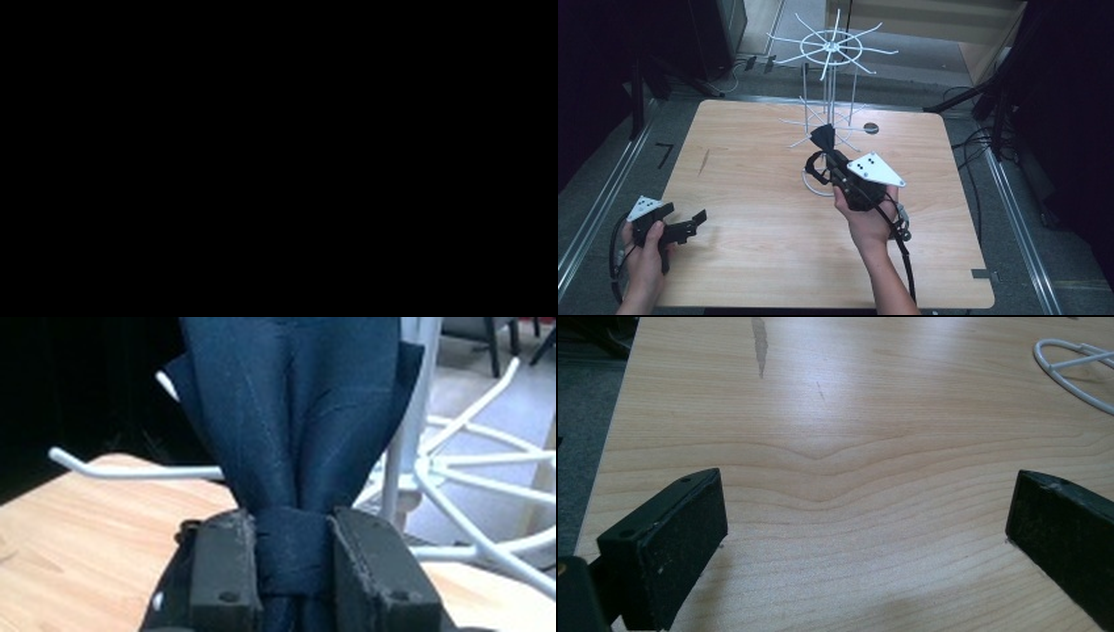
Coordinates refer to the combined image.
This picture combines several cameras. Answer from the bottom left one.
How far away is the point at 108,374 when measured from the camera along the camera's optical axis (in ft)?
4.906

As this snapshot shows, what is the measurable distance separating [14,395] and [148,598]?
1027mm

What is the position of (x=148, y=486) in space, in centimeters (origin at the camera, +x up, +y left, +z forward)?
(-1.3, 13.2, 58.3)

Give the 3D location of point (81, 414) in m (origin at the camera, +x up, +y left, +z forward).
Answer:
(0.151, 0.499, 1.468)

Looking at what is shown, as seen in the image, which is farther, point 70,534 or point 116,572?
point 70,534

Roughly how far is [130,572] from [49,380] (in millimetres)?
1039

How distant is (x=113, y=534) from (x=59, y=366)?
39.32 inches

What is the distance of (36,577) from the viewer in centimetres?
44.2

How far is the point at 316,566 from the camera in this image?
0.317ft

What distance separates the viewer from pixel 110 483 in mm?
584

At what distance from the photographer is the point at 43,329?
131.3 centimetres

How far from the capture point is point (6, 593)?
0.423 meters

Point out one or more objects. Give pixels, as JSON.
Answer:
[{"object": "dark navy fabric bow tie", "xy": [293, 411]}]

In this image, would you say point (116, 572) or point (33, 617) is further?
point (116, 572)

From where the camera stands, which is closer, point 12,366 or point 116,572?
point 116,572

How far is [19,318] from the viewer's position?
4.115ft

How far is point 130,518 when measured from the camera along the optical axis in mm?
527

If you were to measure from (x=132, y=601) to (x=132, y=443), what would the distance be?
45.47 inches
